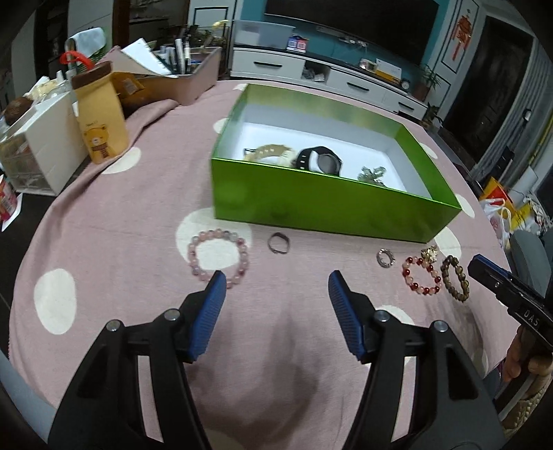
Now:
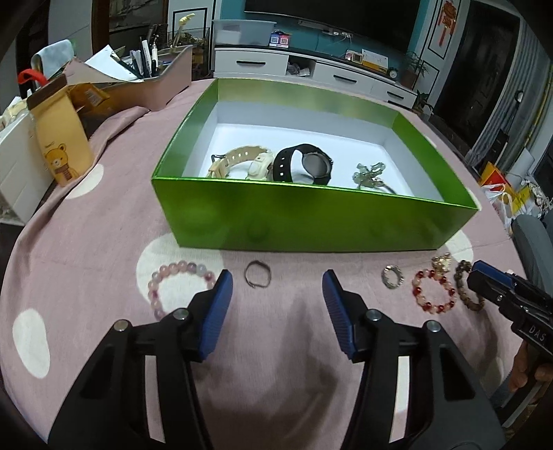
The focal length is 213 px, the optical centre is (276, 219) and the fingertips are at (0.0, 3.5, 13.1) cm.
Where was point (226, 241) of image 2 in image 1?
[254, 216]
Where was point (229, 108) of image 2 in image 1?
[256, 110]
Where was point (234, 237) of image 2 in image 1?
[260, 214]
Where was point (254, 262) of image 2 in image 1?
[276, 234]
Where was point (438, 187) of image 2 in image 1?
[430, 191]
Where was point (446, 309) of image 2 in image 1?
[432, 292]
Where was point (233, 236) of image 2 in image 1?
[260, 213]
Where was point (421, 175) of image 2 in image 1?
[417, 180]
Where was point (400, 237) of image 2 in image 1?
[394, 228]
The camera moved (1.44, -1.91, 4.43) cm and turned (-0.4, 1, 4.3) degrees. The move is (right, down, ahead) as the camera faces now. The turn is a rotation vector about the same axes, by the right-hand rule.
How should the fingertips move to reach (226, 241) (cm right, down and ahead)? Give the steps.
Match in image 1: (254, 216)
Lens distortion: small
Corrected for the turn = (254, 216) rotated by (0.4, -1, -4.3) degrees = (250, 216)
Disparity in y = 216 - 241 = -25 px
Pixels from centre = 216 - 219 = -3 px
Depth = (focal length * move down - pixels from centre * move ahead) / disparity = (213 * (-1.91) - (-3) * 4.43) / (-25) = (-406.83 - (-13.29)) / (-25) = -393.54 / (-25) = 15.7 cm
Right of the camera = (x - centre x) * depth / focal length = (226 - 276) * 15.7 / 213 = -3.7 cm
Down from the camera = (y - centre y) * depth / focal length = (241 - 219) * 15.7 / 213 = 1.6 cm
Offset = (right, down, depth) - fingertips = (-3.7, 1.6, 15.7) - (0.0, 3.5, 13.1) = (-3.7, -1.9, 2.6) cm
Would closing now pinch that exact spot? no
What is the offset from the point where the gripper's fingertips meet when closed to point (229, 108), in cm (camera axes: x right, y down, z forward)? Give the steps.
Match in image 1: (256, 110)
Lens distortion: too large to triangulate
Depth by eye ≈ 25.6 cm
Right of the camera ≈ -6.4 cm
Down from the camera ≈ -15.1 cm
Offset = (right, down, depth) - fingertips = (-6.4, -15.1, 25.6) - (0.0, 3.5, 13.1) = (-6.4, -18.6, 12.5) cm
Would closing now pinch that exact spot? no
